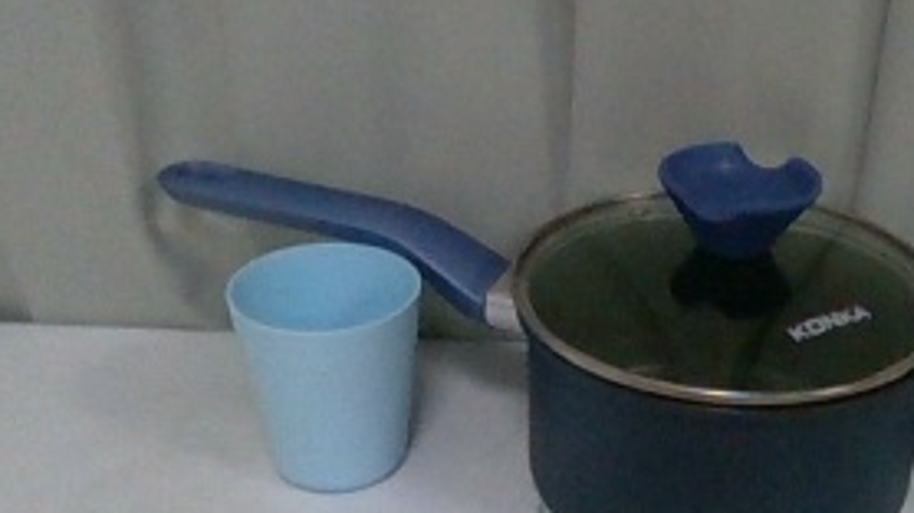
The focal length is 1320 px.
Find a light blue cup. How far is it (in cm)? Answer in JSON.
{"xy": [313, 346], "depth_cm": 50.2}
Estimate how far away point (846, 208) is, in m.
0.593
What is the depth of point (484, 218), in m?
0.600
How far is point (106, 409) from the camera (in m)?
0.601
